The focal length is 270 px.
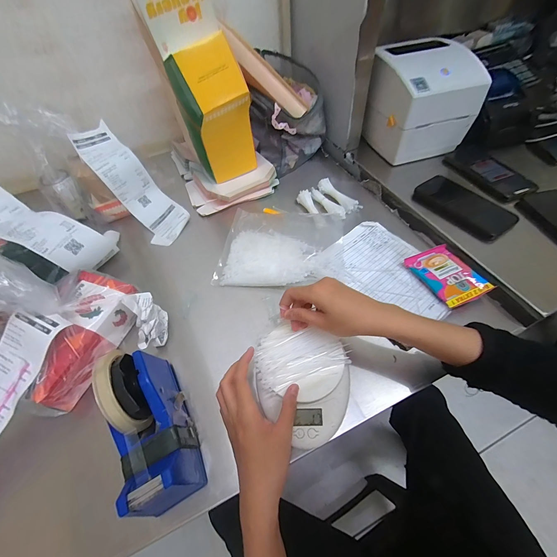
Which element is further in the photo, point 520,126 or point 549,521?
point 549,521

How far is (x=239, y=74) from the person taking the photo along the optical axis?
1.455 ft

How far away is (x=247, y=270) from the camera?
1.505 ft

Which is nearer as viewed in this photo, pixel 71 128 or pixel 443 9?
pixel 71 128

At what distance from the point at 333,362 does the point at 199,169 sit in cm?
54.5

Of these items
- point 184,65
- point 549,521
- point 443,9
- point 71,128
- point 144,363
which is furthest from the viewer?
point 443,9

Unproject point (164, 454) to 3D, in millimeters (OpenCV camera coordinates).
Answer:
(-118, 183, 276)

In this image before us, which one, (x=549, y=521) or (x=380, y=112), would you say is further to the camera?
(x=549, y=521)

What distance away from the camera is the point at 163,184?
0.597m

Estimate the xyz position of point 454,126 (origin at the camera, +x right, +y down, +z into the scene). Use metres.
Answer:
(0.360, -0.311, 0.543)

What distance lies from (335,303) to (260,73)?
0.521m

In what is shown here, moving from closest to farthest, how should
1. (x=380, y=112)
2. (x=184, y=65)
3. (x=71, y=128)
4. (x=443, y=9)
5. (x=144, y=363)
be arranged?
1. (x=144, y=363)
2. (x=184, y=65)
3. (x=71, y=128)
4. (x=380, y=112)
5. (x=443, y=9)

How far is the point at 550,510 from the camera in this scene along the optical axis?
0.792m

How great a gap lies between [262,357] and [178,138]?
0.714m

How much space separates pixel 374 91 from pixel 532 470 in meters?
1.177

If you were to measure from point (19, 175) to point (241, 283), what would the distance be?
654 mm

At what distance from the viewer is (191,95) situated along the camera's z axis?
43.8 centimetres

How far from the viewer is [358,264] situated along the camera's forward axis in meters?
0.457

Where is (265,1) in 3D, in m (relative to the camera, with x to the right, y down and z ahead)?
(-0.031, -0.650, 0.623)

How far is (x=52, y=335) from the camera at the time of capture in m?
0.325

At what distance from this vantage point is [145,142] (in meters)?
0.728

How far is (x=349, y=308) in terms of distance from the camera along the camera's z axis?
0.979 ft

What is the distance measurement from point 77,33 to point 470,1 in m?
1.485
